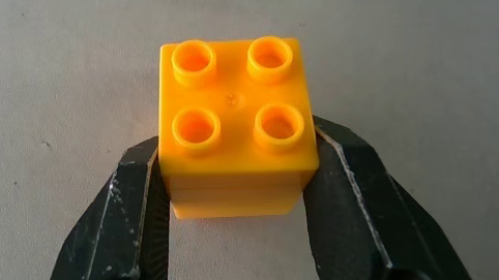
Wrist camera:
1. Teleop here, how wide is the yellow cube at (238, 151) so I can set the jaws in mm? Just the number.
33
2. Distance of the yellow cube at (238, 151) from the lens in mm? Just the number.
84
